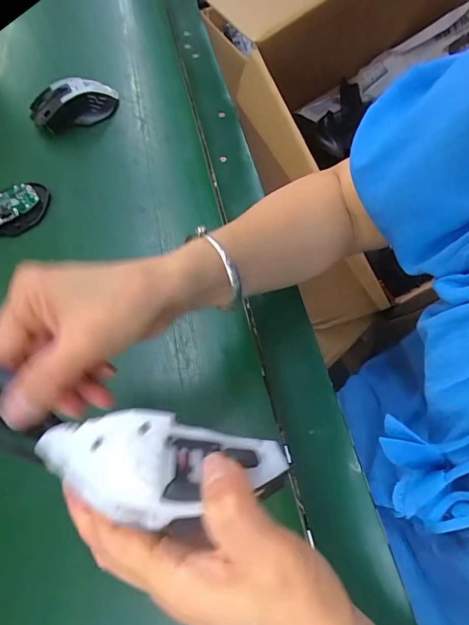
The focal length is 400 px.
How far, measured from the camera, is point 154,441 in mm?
166

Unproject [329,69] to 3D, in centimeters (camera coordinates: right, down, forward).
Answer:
(14.7, -37.5, 61.2)

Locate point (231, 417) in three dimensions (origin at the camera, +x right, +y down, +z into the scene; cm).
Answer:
(-0.2, 8.6, 32.7)

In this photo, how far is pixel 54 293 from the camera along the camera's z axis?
21.5 centimetres

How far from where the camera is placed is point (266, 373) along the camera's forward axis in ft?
1.14

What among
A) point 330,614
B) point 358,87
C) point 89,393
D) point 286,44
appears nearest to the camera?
point 330,614

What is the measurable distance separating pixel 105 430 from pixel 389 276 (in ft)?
1.44

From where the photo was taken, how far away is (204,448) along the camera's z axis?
180 mm

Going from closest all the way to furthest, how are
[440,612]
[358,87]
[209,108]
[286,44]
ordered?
[440,612] → [286,44] → [209,108] → [358,87]

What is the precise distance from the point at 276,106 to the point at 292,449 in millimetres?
409

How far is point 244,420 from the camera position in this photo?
0.33 m

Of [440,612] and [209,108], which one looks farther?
[209,108]

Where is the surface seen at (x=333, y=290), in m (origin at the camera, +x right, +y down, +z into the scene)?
(0.131, -0.029, 0.527)

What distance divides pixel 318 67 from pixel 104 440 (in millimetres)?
625

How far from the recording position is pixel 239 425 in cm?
32.5

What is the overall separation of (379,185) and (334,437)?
19.1cm

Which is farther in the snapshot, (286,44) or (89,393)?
(286,44)

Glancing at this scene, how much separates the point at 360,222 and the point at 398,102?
90 millimetres

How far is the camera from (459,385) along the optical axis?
8.90 inches

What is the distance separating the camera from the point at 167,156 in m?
0.49

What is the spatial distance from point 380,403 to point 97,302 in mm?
361

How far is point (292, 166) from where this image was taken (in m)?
0.52

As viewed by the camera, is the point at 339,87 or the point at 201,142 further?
the point at 339,87
